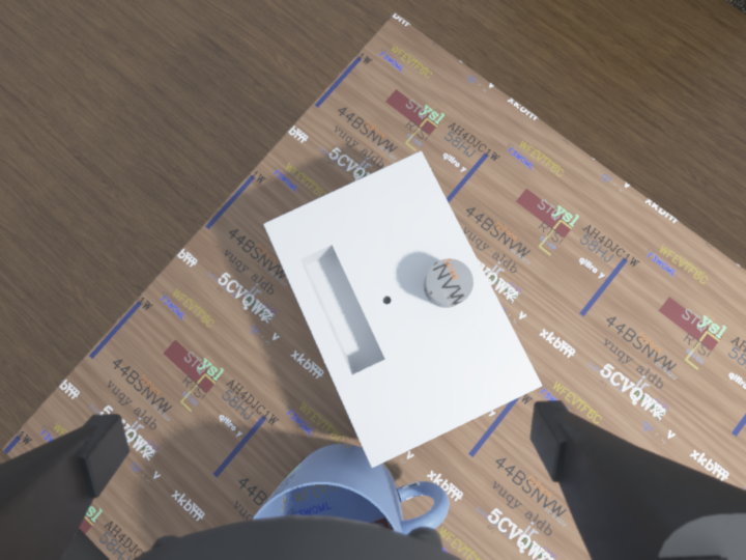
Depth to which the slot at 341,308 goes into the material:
2.4 cm
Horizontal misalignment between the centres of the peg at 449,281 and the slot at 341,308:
7.3 cm
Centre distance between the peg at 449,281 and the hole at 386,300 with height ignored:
4.1 cm
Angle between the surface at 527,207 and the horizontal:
0 degrees
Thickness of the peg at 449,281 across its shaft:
3.0 cm
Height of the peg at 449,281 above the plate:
2.4 cm
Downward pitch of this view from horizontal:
82 degrees
